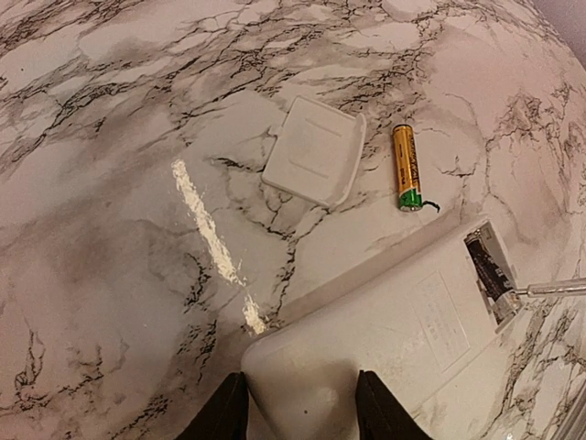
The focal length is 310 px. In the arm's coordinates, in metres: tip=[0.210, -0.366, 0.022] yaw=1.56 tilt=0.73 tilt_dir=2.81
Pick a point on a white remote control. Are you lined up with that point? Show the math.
White remote control: at (395, 339)
Spot straight below the gripper: (302, 387)
Offset right in the image ≈ 0.034 m
Offset up in the image ≈ 0.014 m
Image right, in the arm's axes = (cos(yaw), sin(yaw)) = (cos(1.56), sin(1.56)) = (0.011, 1.000)
Image up, in the arm's axes = (-sin(yaw), cos(yaw)) = (-1.000, 0.011)
Move = offset right × image right + offset up × image up = 0.034 × (0.011, 1.000) + 0.014 × (-1.000, 0.011) = (-0.014, 0.034) m
Goal = tip + move = (0.210, -0.366) + (-0.014, 0.034) = (0.196, -0.332) m
Distance to move = √((-0.014)² + 0.034²) = 0.037 m
Lined up (within 0.02 m)? 0.037 ≥ 0.02, so no
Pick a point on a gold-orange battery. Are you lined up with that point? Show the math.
Gold-orange battery: at (406, 166)
Spot straight below the gripper: (302, 387)
Offset right in the image ≈ 0.052 m
Offset up in the image ≈ 0.088 m
Image right, in the arm's axes = (cos(yaw), sin(yaw)) = (cos(1.56), sin(1.56)) = (0.011, 1.000)
Image up, in the arm's axes = (-sin(yaw), cos(yaw)) = (-1.000, 0.011)
Move = offset right × image right + offset up × image up = 0.052 × (0.011, 1.000) + 0.088 × (-1.000, 0.011) = (-0.087, 0.053) m
Goal = tip + move = (0.210, -0.366) + (-0.087, 0.053) = (0.123, -0.313) m
Distance to move = √((-0.087)² + 0.053²) = 0.102 m
Lined up (within 0.02 m)? 0.102 ≥ 0.02, so no
